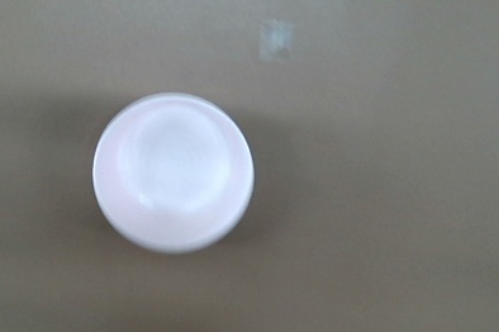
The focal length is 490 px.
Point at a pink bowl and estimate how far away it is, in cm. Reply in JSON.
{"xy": [174, 171], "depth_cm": 40.1}
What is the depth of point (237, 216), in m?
0.396
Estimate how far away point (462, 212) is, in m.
0.418
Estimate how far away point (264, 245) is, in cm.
42.8
